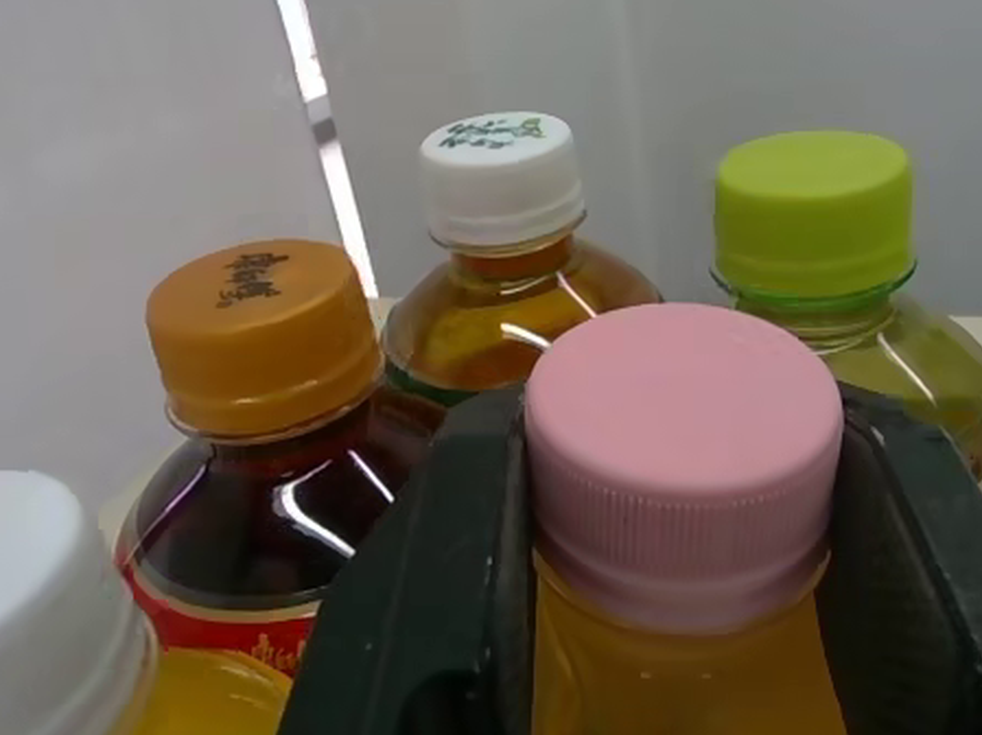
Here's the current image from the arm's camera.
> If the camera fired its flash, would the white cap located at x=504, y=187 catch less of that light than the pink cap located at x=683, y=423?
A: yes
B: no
A: yes
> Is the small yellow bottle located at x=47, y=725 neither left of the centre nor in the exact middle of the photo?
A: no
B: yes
A: no
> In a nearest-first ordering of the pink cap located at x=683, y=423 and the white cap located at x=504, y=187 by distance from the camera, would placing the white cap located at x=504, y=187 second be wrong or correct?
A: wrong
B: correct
B: correct
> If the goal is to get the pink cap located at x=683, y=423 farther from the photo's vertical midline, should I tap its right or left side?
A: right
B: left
B: left
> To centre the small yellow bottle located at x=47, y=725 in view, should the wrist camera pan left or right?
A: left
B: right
A: left
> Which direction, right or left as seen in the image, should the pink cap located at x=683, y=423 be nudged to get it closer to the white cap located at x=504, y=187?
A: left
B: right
A: left
